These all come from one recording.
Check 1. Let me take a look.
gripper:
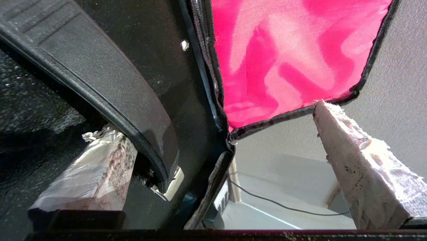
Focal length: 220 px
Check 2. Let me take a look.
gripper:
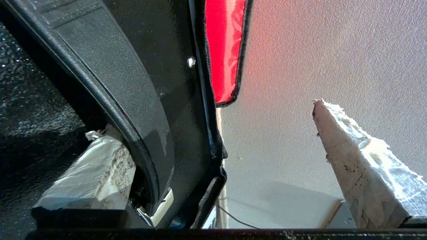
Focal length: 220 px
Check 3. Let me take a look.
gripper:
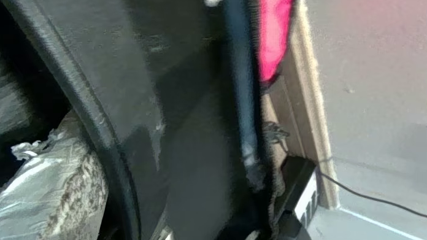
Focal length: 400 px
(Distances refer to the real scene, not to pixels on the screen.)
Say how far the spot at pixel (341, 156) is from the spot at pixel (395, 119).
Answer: around 0.165 meters
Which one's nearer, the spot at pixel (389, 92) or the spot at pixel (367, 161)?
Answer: the spot at pixel (389, 92)
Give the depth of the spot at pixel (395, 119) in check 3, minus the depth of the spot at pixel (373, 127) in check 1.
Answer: 0.162 meters
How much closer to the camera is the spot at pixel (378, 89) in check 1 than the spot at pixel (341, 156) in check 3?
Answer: 0.356 meters
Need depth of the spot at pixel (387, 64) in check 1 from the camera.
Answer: around 0.252 meters
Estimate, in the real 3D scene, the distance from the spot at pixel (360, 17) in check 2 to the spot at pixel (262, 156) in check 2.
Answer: around 0.323 meters
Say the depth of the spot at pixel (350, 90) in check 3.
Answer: around 0.482 meters
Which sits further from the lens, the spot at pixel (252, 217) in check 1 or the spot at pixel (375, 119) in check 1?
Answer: the spot at pixel (252, 217) in check 1
